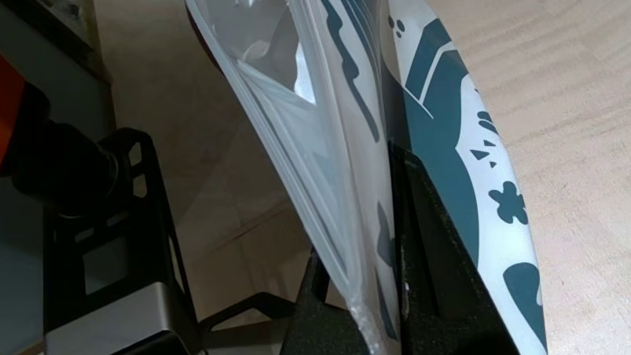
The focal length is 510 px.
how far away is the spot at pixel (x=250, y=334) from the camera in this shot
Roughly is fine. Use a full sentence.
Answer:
The picture puts the spot at pixel (x=250, y=334) at a depth of 85 centimeters.
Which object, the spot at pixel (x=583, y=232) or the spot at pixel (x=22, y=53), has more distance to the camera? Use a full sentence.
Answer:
As for the spot at pixel (x=583, y=232) and the spot at pixel (x=22, y=53), the farther away is the spot at pixel (x=22, y=53).
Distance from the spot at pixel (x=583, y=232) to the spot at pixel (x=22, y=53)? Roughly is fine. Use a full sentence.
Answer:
Going straight from the spot at pixel (x=22, y=53) to the spot at pixel (x=583, y=232) covers 165 centimeters.
